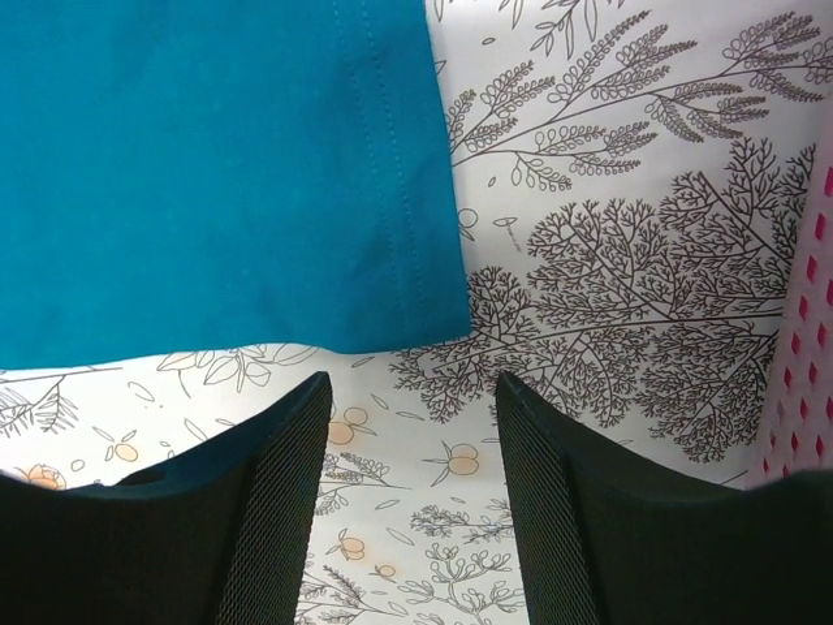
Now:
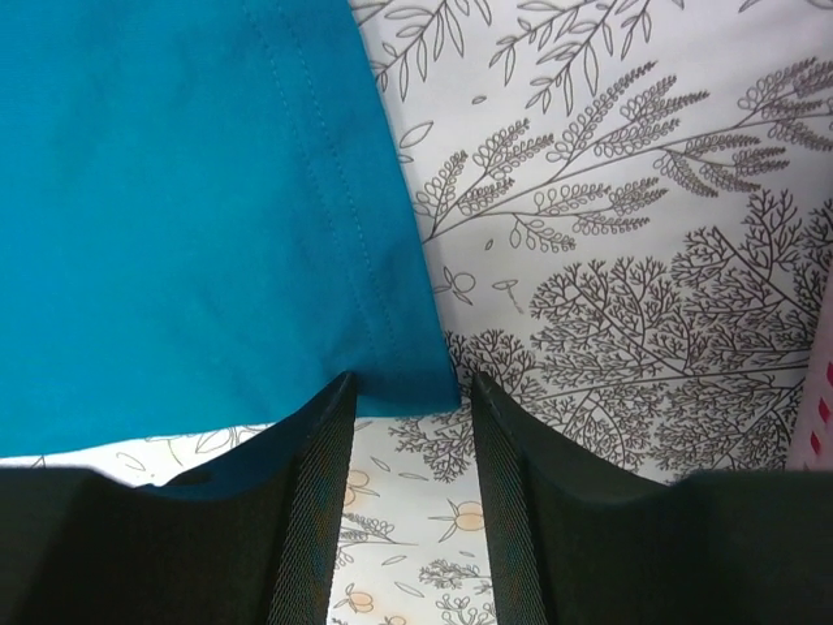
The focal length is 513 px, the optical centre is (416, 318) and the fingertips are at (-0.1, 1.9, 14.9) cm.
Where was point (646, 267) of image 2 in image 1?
[636, 209]
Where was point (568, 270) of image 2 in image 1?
[564, 209]
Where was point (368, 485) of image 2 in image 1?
[367, 423]
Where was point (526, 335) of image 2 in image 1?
[523, 273]
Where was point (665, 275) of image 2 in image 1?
[654, 218]
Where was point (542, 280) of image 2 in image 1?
[539, 219]
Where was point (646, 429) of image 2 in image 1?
[632, 373]
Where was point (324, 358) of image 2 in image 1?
[347, 277]
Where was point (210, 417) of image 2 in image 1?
[234, 334]
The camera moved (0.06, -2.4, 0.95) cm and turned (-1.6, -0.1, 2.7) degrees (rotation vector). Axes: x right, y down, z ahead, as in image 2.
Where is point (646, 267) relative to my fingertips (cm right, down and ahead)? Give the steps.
Match in image 1: (636, 209)
Lens distortion: small
Without the rotation = (636, 209) rotated by (1.6, 0.1, -2.7) degrees = (633, 183)
Shift in y = 183 − 267 = -84 px
Pixels from centre = 183 − 318 = -135 px
Depth = (focal length × move down − pixels from centre × move ahead) / shift = (513 × (-2.4) − (-135) × 0.95) / (-84) = (-1231.2 − (-128.25)) / (-84) = -1102.95 / (-84) = 13.1 cm
Right of the camera = (x − centre x) × depth / focal length = (646 − 416) × 13.1 / 513 = 5.9 cm
Down from the camera = (y − centre y) × depth / focal length = (267 − 318) × 13.1 / 513 = -1.3 cm
From the fingertips = (right, down, depth) − fingertips = (5.9, -1.3, 13.1) − (-0.1, 1.9, 14.9) = (6.0, -3.2, -1.8) cm
Between the fingers? no
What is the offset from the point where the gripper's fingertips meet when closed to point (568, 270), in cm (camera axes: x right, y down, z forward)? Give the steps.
Match in image 1: (564, 209)
Lens distortion: small
Without the rotation = (564, 209) rotated by (1.6, 0.1, -2.7) degrees = (560, 187)
Shift in y = 187 − 270 = -83 px
Pixels from centre = 187 − 318 = -131 px
Depth = (focal length × move down − pixels from centre × move ahead) / shift = (513 × (-2.4) − (-131) × 0.95) / (-83) = (-1231.2 − (-124.45)) / (-83) = -1106.75 / (-83) = 13.3 cm
Right of the camera = (x − centre x) × depth / focal length = (568 − 416) × 13.3 / 513 = 3.9 cm
Down from the camera = (y − centre y) × depth / focal length = (270 − 318) × 13.3 / 513 = -1.2 cm
From the fingertips = (right, down, depth) − fingertips = (3.9, -1.2, 13.3) − (-0.1, 1.9, 14.9) = (4.0, -3.1, -1.6) cm
Between the fingers? no
